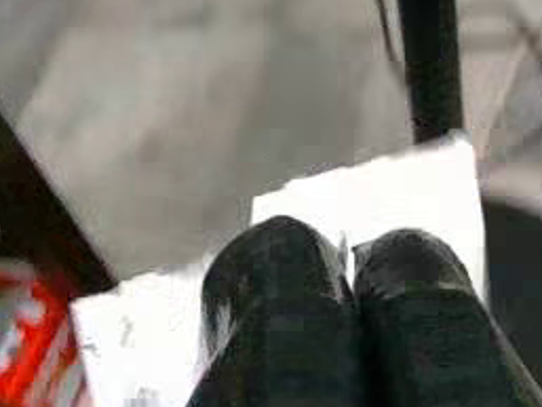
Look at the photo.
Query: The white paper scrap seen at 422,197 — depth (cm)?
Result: 11.5
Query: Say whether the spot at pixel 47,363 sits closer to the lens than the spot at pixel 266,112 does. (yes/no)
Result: yes
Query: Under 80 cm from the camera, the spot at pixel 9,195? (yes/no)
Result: yes
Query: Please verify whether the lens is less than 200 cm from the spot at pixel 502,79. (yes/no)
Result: yes
